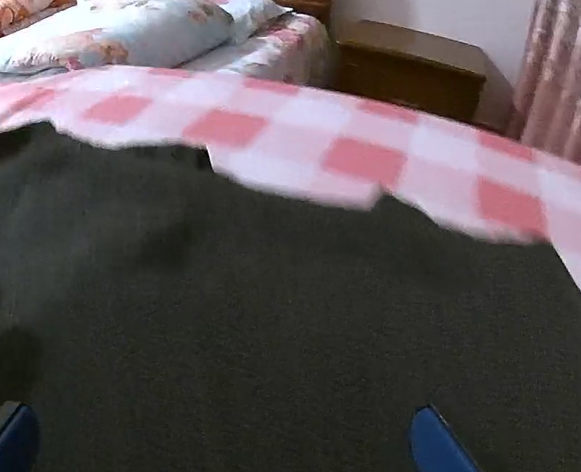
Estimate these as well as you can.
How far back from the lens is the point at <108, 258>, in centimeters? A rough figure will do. It's roughly 20 cm from the lens.
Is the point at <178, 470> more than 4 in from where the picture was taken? yep
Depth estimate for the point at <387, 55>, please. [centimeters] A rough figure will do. Roughly 128 cm.
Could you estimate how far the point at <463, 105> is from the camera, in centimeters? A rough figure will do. That's 127 cm.
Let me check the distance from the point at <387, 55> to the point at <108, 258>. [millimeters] Roughly 1275 mm.
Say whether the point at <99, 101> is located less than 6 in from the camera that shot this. nope
